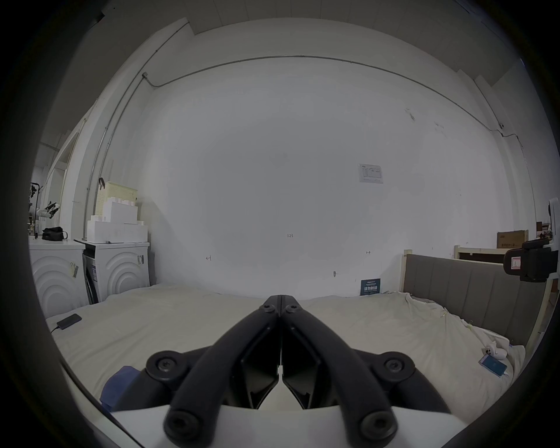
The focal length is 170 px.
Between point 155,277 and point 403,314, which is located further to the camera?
point 155,277

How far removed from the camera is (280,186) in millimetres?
1237

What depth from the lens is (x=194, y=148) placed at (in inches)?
51.81

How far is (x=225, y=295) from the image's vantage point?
1093 millimetres

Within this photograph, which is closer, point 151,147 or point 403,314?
point 403,314

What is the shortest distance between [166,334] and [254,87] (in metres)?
2.094

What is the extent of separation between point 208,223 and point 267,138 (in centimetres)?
85.8

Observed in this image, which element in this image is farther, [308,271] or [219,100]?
[219,100]

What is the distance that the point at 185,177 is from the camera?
1300 mm

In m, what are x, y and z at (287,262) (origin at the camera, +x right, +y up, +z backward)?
(0.053, -0.278, -1.190)

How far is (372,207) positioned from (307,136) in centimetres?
78.8

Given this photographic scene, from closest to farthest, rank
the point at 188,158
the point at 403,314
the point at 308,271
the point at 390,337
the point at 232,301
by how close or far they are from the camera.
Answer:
the point at 390,337, the point at 403,314, the point at 232,301, the point at 308,271, the point at 188,158

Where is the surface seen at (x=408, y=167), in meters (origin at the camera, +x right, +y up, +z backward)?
(1.192, 0.527, -1.175)

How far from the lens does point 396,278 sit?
1.116 meters

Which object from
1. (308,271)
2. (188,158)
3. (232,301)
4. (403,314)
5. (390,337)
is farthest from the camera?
(188,158)

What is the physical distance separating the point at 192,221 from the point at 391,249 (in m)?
1.661

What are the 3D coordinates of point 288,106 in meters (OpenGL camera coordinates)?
(0.076, 1.105, -1.289)

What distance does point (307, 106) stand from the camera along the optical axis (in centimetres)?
127.8

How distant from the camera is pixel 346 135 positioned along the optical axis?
1.234 m

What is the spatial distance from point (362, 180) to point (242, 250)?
1.095 meters

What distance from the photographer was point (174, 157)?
52.20 inches

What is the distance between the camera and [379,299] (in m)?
0.928

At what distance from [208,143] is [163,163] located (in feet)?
1.811
